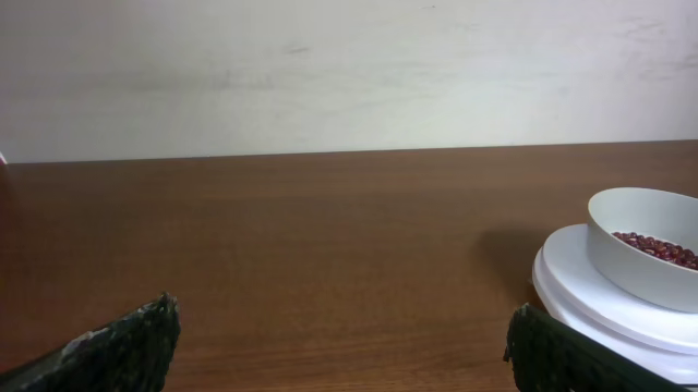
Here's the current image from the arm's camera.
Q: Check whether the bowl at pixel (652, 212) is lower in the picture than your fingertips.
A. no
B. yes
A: A.
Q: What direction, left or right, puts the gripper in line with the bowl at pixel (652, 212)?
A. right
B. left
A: A.
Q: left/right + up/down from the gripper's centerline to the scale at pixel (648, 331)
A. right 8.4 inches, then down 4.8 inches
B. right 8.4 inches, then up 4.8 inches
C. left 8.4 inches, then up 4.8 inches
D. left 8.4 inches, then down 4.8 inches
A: A.
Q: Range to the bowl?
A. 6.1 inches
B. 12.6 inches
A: B.
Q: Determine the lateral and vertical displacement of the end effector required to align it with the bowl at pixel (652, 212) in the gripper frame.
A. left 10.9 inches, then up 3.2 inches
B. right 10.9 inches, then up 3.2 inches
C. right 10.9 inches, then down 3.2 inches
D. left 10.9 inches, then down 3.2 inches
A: C.
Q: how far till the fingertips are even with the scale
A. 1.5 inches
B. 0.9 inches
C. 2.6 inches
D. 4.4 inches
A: D.
